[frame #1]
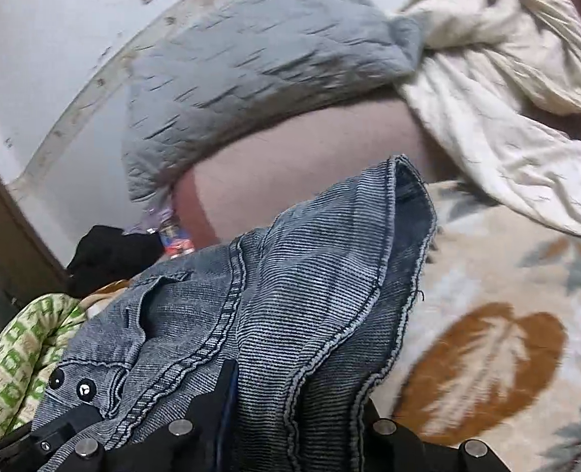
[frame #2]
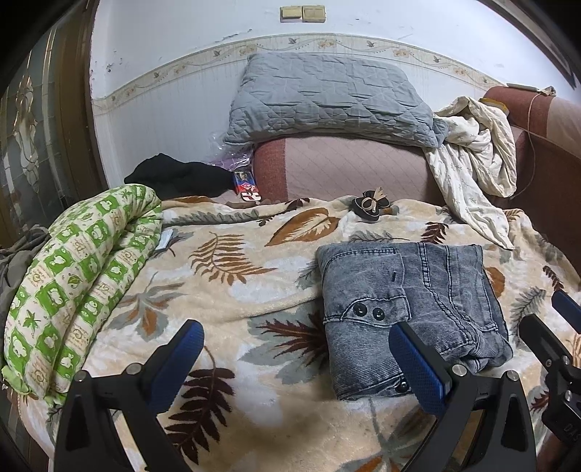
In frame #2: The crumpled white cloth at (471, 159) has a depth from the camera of 479 mm.
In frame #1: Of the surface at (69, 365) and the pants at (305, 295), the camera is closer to the pants at (305, 295).
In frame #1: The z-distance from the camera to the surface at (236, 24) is 524 mm.
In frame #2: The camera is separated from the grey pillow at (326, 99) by 478 mm.
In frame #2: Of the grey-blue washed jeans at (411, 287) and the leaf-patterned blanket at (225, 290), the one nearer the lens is the grey-blue washed jeans.
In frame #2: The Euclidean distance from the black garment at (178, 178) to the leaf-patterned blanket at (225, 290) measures 429 mm.
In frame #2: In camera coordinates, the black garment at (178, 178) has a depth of 553 mm.
